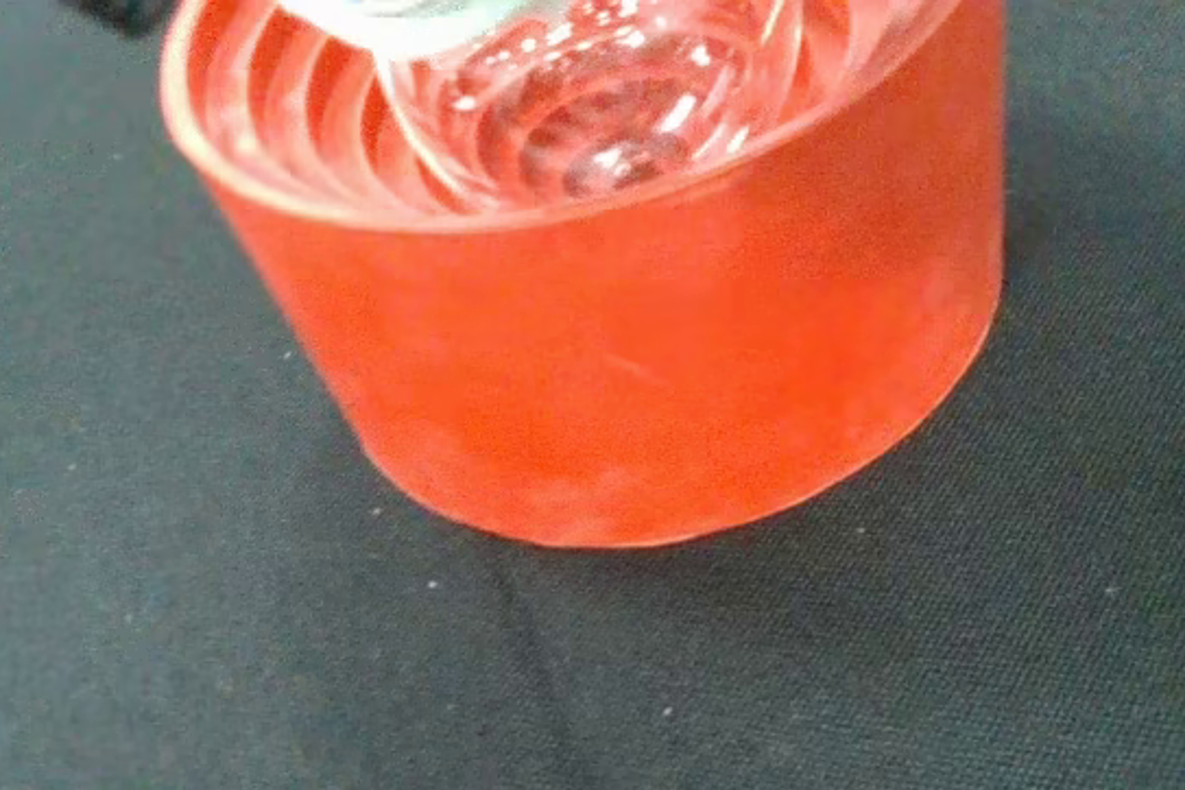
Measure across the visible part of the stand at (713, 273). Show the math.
Physical size: about 8.6 cm
Edges: (260, 273), (1000, 273)
Size in pixels = 1000 - 260 = 740 px
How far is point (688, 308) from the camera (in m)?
0.129
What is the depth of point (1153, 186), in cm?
17.5
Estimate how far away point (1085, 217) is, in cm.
17.5
